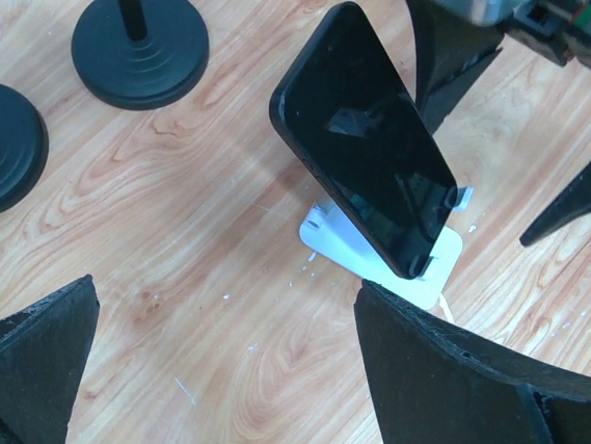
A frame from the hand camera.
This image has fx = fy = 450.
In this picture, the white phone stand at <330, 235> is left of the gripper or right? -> Right
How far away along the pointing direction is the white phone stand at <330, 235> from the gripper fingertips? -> 130 millimeters
